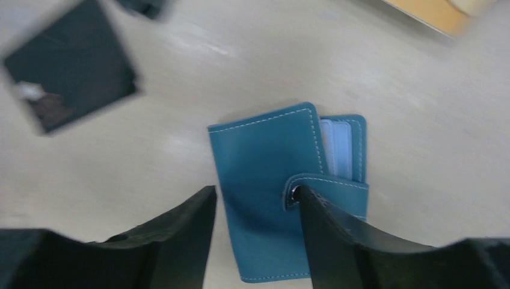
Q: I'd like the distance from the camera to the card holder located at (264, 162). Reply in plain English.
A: The card holder located at (264, 162) sits about 13.9 centimetres away.
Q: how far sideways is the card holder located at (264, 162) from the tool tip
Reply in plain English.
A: Just about 0.5 centimetres to the right.
